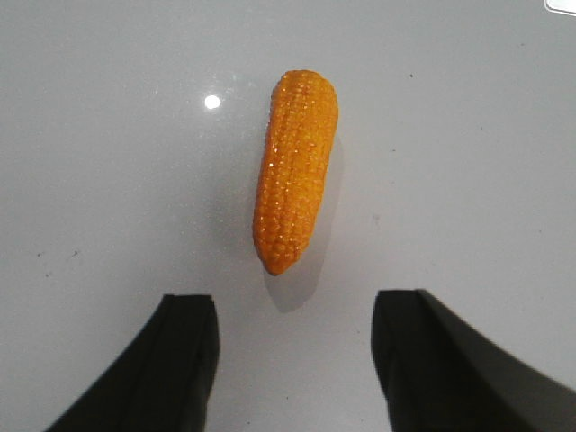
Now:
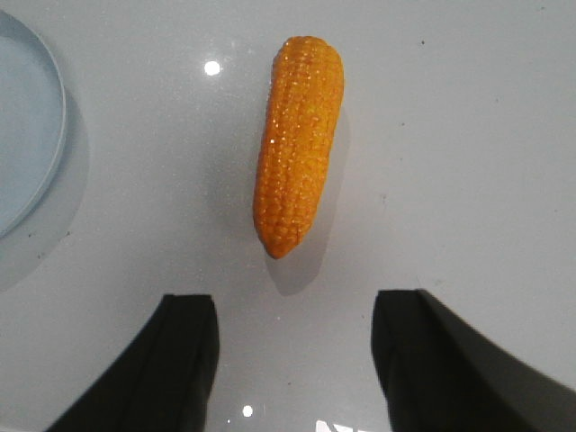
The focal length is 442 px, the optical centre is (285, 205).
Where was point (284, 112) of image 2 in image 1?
[282, 139]
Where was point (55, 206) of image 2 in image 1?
[63, 227]
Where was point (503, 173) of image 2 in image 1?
[488, 196]
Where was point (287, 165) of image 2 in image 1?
[285, 186]
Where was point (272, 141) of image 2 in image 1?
[271, 165]
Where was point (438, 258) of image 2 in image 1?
[429, 276]
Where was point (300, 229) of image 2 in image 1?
[297, 247]
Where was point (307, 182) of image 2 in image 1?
[304, 202]
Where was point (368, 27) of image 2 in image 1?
[359, 62]
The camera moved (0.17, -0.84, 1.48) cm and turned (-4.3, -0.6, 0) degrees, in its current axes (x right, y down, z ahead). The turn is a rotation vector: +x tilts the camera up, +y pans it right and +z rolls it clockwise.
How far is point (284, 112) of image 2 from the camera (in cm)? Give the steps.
Match in image 1: (282, 139)
Lens distortion: small
Corrected for the turn = (282, 139) rotated by (4.3, 0.6, 0) degrees = (287, 105)
Parallax in y = 105 − 112 = -7 px, too small to triangulate
Depth by eye ≈ 25.4 cm
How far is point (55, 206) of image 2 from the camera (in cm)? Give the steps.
Match in image 1: (63, 227)
Lens distortion: small
Corrected for the turn = (63, 227) rotated by (4.3, 0.6, 0) degrees = (69, 194)
Parallax in x = 69 − 55 = 14 px
Pixels from centre = 69 − 285 = -216 px
Depth = (focal length × move right − pixels from centre × move ahead) / parallax = (442 × 0.17 − (-216) × 1.48) / 14 = (75.14 − (-319.68)) / 14 = 394.82 / 14 = 28.2 cm
